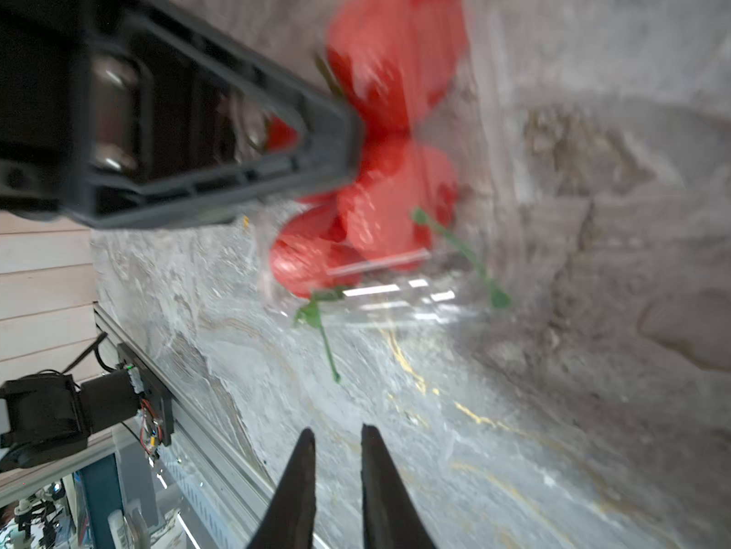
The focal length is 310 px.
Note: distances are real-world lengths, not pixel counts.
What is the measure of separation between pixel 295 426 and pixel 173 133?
0.17 metres

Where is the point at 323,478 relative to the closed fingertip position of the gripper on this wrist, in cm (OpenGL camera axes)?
(-1.9, -6.6, -9.1)

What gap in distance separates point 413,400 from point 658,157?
109 millimetres

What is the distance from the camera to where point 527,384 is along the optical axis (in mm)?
109

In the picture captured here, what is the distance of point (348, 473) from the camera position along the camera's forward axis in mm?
171

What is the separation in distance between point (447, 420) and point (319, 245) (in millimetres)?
84

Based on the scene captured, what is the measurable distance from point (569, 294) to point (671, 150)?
4.0 cm

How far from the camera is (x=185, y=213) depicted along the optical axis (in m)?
0.09

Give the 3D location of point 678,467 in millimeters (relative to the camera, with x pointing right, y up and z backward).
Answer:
(83, -48, -89)

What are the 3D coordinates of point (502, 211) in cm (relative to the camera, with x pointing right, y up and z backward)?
(4.5, 2.0, -10.5)

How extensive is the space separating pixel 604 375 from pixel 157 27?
0.16m

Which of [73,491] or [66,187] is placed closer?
[66,187]

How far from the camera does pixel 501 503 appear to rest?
121mm

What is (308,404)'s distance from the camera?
0.606ft

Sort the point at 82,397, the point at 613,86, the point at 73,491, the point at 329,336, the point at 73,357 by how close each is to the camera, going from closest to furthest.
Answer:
the point at 613,86, the point at 329,336, the point at 82,397, the point at 73,357, the point at 73,491

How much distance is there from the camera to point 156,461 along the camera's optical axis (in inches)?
16.53

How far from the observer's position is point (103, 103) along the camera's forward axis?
0.08 metres

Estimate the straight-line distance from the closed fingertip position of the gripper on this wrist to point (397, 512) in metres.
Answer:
0.04

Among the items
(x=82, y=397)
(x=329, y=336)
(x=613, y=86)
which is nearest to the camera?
(x=613, y=86)

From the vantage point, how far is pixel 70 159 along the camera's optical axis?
0.08 metres

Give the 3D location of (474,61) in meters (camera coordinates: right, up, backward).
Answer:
(0.035, 0.066, -0.104)

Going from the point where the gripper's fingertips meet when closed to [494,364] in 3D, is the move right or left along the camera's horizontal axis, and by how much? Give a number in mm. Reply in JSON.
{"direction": "right", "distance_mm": 53}

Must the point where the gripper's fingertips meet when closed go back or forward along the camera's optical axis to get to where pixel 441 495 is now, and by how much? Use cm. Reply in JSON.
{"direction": "forward", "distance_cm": 4.1}

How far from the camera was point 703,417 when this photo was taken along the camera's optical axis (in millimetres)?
85

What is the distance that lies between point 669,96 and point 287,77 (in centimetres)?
9.4

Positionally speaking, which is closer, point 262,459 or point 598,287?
point 598,287

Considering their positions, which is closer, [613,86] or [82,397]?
[613,86]
